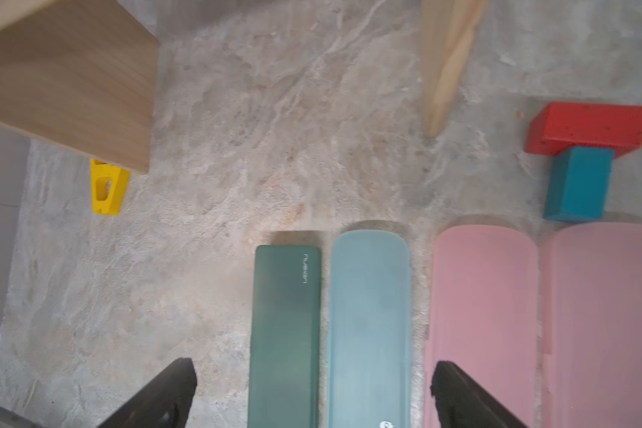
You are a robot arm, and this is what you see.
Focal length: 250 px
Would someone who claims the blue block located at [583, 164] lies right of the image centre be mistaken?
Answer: No
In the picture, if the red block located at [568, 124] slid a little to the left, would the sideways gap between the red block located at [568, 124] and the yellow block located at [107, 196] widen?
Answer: No
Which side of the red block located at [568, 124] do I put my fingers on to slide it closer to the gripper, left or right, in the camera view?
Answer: Right
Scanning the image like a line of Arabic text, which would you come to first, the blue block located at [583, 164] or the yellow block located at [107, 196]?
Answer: The blue block
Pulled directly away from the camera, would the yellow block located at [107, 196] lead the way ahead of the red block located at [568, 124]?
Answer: Yes
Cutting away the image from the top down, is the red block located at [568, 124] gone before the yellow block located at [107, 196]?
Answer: Yes
